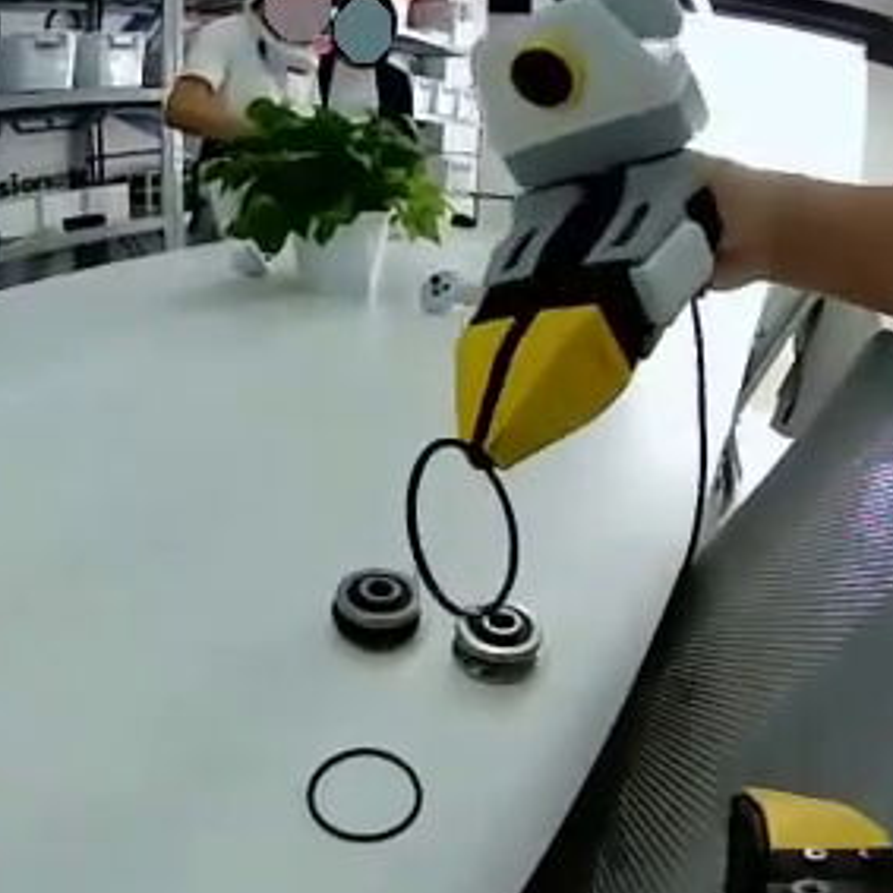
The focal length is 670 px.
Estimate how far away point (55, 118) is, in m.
2.406
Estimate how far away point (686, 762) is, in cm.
24.4
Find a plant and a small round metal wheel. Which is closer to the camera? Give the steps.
Plant: at (313, 171), depth ≈ 86.9 cm
Small round metal wheel: at (377, 613), depth ≈ 31.3 cm
Depths: 31.3 < 86.9
Closer: small round metal wheel
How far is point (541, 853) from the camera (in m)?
0.216
